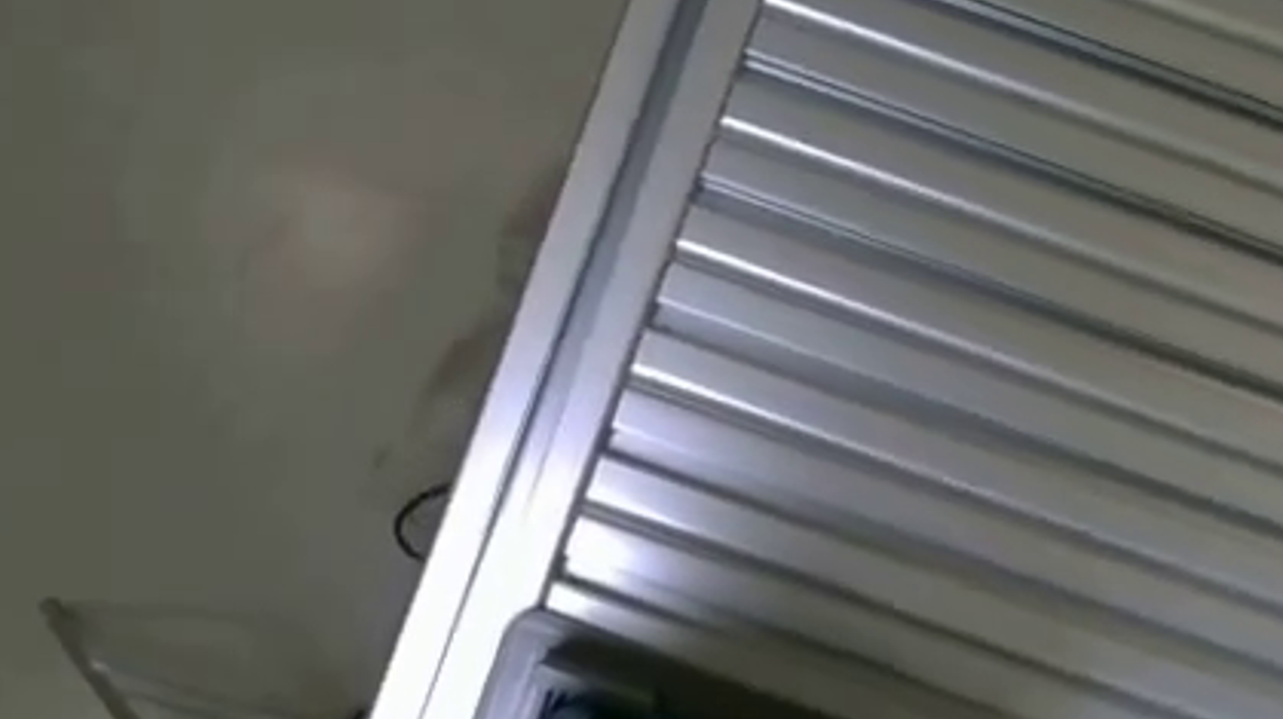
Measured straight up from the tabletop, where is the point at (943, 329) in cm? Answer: Approx. 0.0 centimeters.
